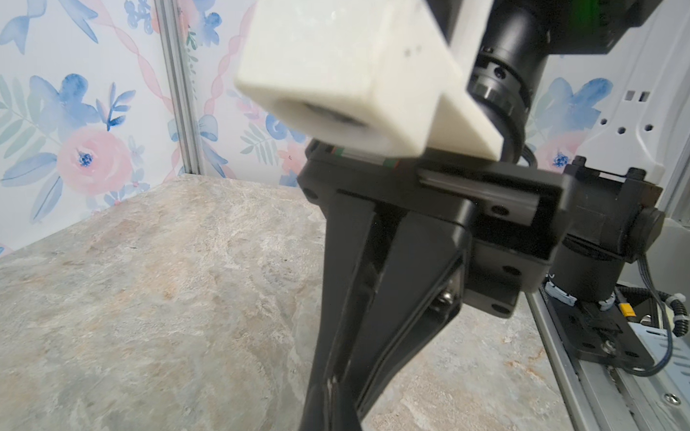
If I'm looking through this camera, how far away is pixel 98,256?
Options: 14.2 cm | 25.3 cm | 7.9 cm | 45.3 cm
45.3 cm
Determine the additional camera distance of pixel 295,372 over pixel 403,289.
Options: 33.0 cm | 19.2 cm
19.2 cm
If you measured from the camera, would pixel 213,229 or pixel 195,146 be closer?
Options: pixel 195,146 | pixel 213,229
pixel 213,229
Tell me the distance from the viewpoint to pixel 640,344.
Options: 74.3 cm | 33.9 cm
33.9 cm
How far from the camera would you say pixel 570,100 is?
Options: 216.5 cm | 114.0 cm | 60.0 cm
60.0 cm
